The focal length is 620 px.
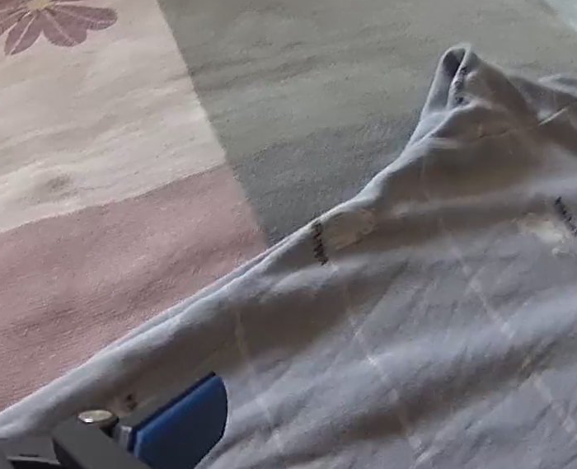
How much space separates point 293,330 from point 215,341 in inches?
1.04

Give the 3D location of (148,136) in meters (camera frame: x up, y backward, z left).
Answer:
(0.042, -0.265, 0.063)

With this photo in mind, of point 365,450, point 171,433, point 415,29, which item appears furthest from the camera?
point 415,29

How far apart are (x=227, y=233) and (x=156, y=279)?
0.033 m

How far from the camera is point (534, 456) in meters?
0.179

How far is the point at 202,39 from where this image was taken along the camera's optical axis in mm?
310

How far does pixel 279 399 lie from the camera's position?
0.617 ft

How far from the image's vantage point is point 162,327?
0.195 meters

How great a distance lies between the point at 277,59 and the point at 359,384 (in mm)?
176

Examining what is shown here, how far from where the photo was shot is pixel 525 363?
0.656ft

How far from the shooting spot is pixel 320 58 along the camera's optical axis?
0.304 meters

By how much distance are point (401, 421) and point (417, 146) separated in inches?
4.40

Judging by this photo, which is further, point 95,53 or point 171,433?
point 95,53

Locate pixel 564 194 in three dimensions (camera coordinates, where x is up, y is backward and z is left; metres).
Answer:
(0.018, -0.251, -0.121)

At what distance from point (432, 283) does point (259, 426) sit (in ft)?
0.268

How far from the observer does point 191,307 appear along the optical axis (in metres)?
0.200

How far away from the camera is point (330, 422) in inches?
7.26

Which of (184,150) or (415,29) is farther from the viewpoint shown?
(415,29)

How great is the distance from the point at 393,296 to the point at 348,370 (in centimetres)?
3.4

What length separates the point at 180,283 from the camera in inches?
8.63

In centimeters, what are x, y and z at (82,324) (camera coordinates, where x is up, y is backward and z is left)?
(-3.1, -20.7, 7.4)

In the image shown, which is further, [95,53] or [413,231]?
[95,53]

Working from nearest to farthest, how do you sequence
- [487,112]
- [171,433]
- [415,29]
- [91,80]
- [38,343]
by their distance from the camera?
[171,433]
[38,343]
[487,112]
[91,80]
[415,29]
